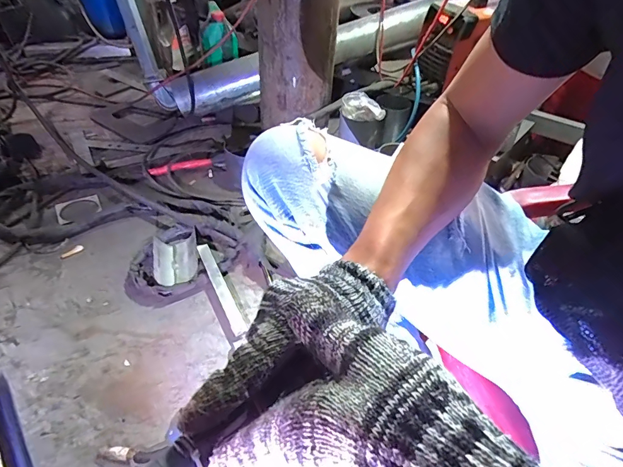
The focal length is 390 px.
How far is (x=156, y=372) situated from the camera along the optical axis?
71.3 centimetres

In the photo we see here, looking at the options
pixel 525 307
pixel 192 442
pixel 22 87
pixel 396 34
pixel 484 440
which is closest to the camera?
pixel 484 440

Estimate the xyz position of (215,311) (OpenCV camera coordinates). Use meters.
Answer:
(-0.202, 0.164, 0.825)

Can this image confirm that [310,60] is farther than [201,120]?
No

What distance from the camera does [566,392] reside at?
35.7 cm

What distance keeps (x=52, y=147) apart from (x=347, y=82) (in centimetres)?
107.1

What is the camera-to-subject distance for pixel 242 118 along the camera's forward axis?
1.50 metres

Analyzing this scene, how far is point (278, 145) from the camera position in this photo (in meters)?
0.46

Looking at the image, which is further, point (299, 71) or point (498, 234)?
point (299, 71)

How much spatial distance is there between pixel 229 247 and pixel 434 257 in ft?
2.00

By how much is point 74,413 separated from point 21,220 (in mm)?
605

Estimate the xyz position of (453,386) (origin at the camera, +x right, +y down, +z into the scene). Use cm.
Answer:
(6.4, 6.9, 17.4)

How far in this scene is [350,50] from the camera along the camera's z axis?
131.8 centimetres

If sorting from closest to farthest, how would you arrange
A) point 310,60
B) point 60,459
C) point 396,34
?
1. point 60,459
2. point 310,60
3. point 396,34

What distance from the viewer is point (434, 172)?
15.41 inches

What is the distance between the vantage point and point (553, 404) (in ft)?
1.20

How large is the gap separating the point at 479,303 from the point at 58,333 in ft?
2.53

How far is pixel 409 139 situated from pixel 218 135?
1.05 m

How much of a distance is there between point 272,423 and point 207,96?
1306 mm

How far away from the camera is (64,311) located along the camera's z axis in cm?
81.5

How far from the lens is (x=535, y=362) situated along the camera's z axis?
0.39 meters

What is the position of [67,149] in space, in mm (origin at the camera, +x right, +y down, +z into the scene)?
(-791, -272, 1280)

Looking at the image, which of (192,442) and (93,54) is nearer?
(192,442)
